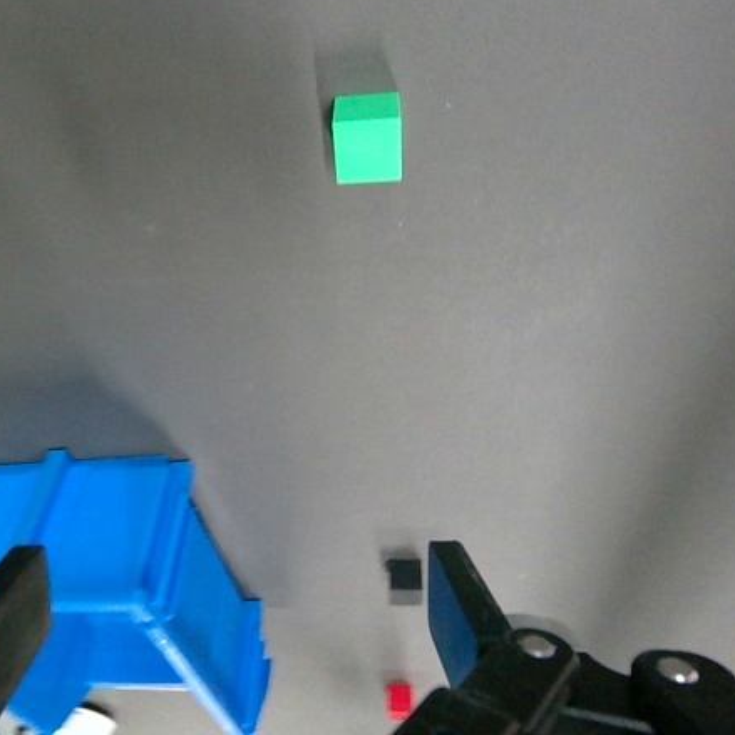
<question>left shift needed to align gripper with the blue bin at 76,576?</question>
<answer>Yes.</answer>
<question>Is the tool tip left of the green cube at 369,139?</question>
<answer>Yes.</answer>
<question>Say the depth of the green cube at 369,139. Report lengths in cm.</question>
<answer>About 33.7 centimetres.</answer>
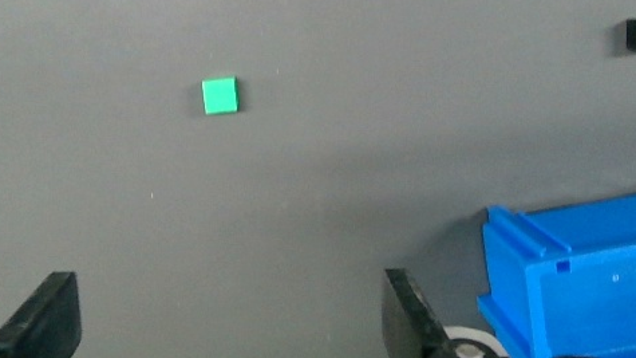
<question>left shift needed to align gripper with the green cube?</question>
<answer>Yes.</answer>
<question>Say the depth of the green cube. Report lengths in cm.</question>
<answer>About 60.0 centimetres.</answer>
